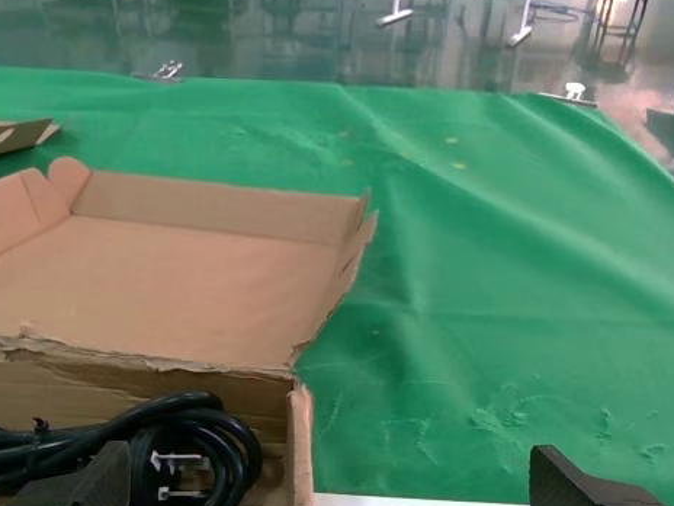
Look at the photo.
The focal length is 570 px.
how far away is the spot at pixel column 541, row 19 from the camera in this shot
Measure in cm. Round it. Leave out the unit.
295
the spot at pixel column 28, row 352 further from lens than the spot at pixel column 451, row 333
No.
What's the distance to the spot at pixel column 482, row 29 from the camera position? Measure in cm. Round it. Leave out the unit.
280
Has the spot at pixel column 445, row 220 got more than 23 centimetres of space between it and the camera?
Yes.
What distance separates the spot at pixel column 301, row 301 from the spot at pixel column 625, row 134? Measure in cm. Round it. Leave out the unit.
44
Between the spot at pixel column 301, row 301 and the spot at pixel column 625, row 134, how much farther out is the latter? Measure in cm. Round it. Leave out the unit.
26
